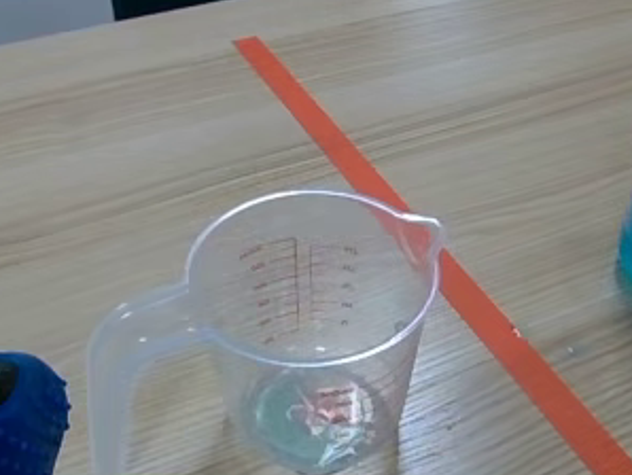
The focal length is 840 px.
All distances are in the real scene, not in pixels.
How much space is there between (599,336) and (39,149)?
13.62 inches

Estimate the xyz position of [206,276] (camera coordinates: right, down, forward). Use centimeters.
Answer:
(-4.2, 1.6, 32.6)

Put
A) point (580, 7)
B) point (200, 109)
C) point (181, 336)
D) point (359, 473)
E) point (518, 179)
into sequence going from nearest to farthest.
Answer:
1. point (181, 336)
2. point (359, 473)
3. point (518, 179)
4. point (200, 109)
5. point (580, 7)

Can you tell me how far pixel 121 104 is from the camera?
562mm

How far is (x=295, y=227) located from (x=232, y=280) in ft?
0.112

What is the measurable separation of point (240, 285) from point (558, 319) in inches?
6.58

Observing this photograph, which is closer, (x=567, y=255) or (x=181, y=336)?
(x=181, y=336)

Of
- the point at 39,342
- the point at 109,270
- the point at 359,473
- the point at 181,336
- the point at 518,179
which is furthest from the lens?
the point at 518,179

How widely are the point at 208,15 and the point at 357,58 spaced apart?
12.3 cm

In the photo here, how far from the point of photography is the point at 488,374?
38.8 centimetres

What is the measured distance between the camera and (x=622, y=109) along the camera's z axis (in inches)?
22.07

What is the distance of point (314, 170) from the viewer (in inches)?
20.05

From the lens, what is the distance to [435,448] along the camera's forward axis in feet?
1.170

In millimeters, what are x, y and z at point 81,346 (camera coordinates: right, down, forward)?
(-114, 53, 403)

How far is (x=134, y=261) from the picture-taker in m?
0.448

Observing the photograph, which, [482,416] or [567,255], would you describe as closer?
[482,416]

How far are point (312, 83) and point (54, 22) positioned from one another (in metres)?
0.715

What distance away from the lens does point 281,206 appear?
0.346m

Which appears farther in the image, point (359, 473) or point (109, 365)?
point (359, 473)

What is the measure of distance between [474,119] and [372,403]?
0.287 meters

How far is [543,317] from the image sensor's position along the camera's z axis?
1.364 ft

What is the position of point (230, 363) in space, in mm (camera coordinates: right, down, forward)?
(-31, 45, 296)

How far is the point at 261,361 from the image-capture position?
0.291m
